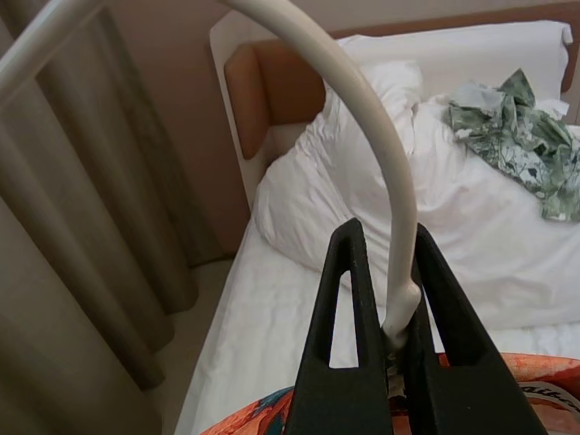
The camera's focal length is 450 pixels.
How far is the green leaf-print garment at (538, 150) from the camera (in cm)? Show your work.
True size ~ 16.2 cm
Endpoints: (507, 176), (566, 127)
Size in pixels = sqrt((566 - 507)**2 + (176 - 127)**2) = 77 px
Distance from the camera = focal length * true size / size in pixels = 450 * 16.2 / 77 = 94.7 cm
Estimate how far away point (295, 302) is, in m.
1.120
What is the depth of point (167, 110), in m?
1.820
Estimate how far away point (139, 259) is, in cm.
190.8
